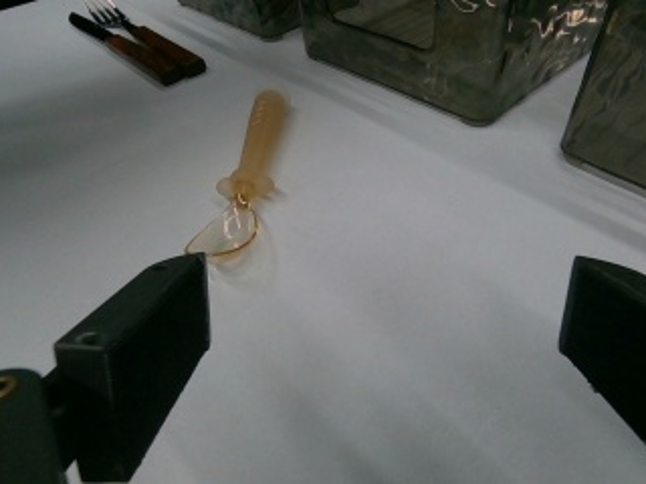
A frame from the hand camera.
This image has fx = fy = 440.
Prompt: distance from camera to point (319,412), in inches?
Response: Its depth is about 5.4 in.

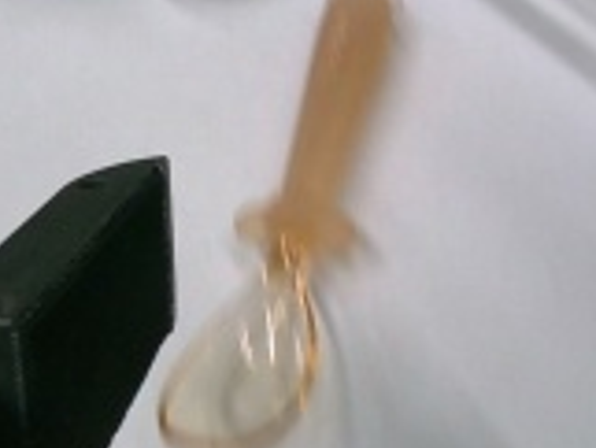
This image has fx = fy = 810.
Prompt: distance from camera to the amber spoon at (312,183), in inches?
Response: Its depth is about 7.2 in.

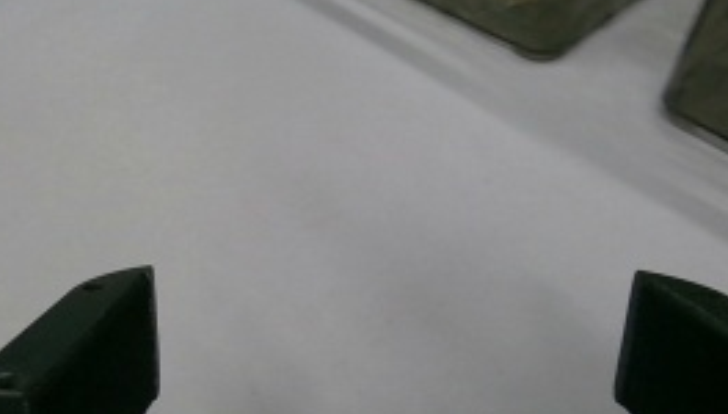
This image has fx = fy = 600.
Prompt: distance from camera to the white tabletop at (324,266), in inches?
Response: Its depth is about 6.4 in.

